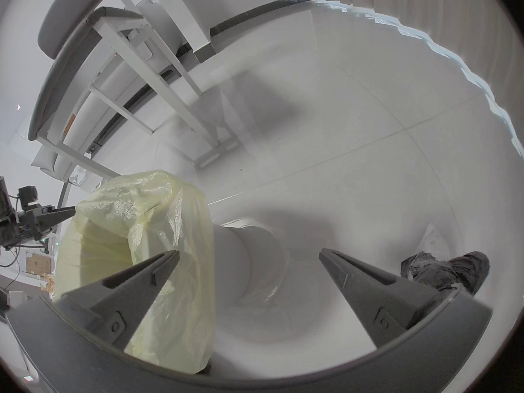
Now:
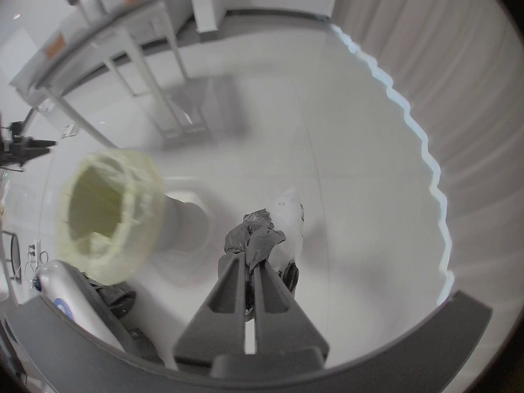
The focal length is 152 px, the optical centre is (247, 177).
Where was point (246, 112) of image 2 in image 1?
[281, 94]
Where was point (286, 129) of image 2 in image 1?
[337, 93]
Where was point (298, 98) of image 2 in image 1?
[328, 62]
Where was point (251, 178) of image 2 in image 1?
[329, 162]
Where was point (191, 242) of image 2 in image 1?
[274, 281]
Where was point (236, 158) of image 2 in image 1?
[297, 146]
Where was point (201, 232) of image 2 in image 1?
[285, 262]
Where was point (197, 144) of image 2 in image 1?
[238, 149]
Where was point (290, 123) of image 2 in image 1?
[338, 86]
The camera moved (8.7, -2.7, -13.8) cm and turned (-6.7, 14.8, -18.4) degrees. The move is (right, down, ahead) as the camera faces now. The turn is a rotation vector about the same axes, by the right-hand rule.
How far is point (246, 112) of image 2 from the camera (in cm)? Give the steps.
Match in image 1: (281, 94)
Lens distortion: too large to triangulate
Estimated depth: about 57.1 cm
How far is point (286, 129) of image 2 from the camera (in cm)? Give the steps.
Match in image 1: (337, 93)
Lens distortion: too large to triangulate
Estimated depth: about 53.8 cm
